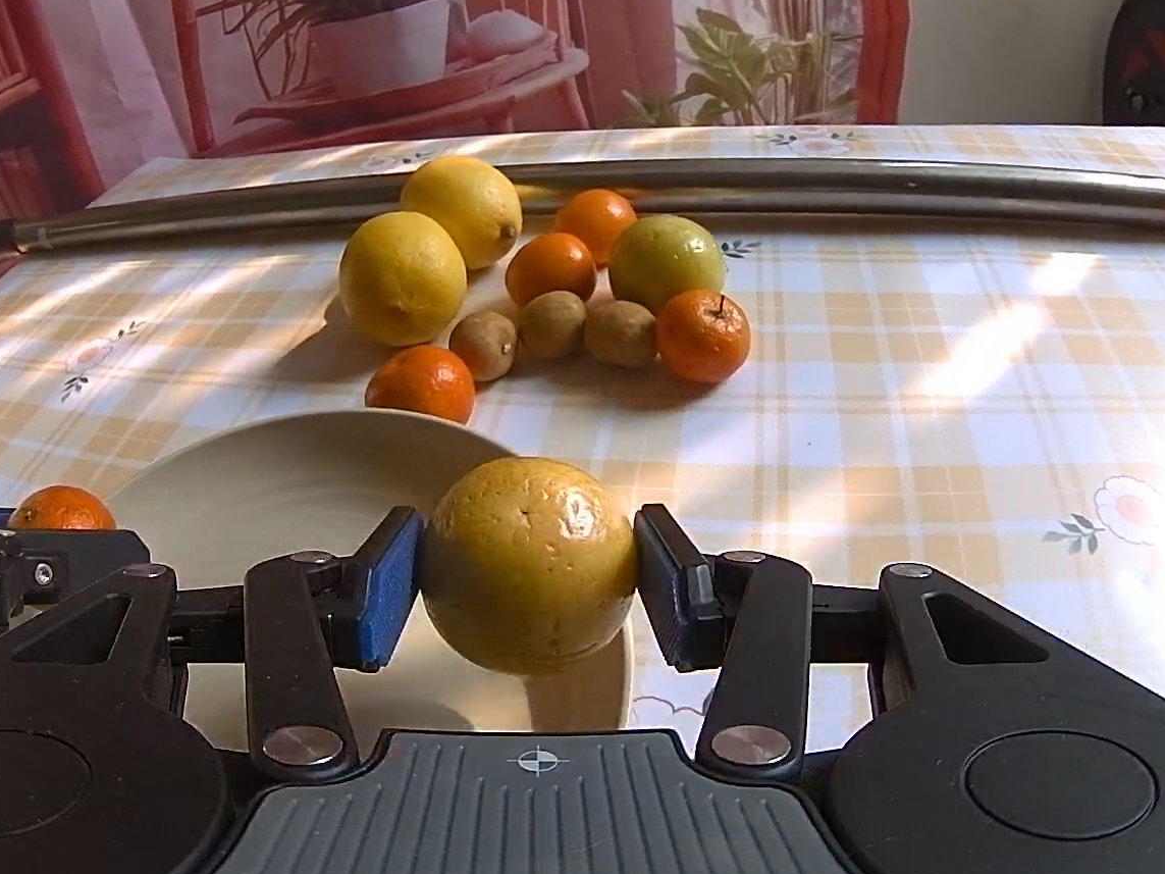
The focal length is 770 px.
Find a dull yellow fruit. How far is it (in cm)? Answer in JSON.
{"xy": [526, 563], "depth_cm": 12.5}
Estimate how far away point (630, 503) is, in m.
0.24
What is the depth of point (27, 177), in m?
0.64
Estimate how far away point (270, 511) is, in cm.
25.3
